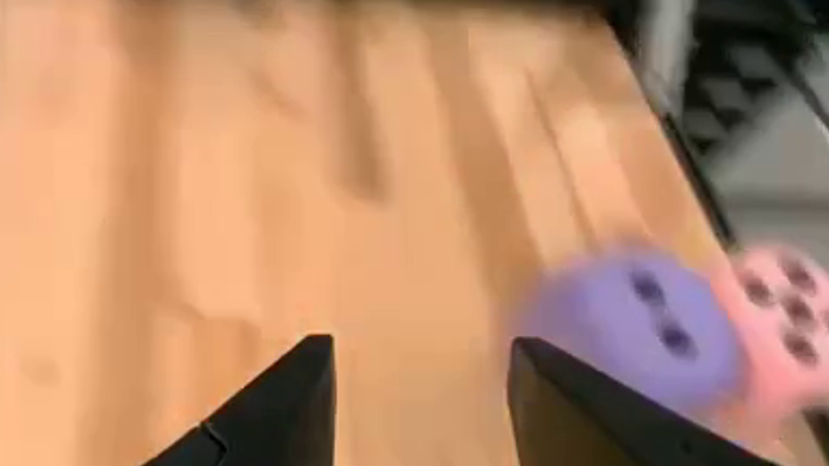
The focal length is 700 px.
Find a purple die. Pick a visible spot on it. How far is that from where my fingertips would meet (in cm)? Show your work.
Where the fingertips would meet: at (434, 370), depth ~ 11.0 cm
Purple die: at (627, 309), depth ~ 32.7 cm
Ahead = object depth - fingertip depth = 32.7 - 11.0 = 21.7 cm
Right of the fingertips ~ 11.1 cm
Down from the fingertips ~ 1.0 cm
Straight-line distance = sqrt(ahead**2 + right**2 + down**2) = sqrt(21.7**2 + 11.1**2 + 1.0**2) = 24.4 cm
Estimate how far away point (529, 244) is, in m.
0.443
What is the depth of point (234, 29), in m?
0.498
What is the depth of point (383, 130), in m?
0.472
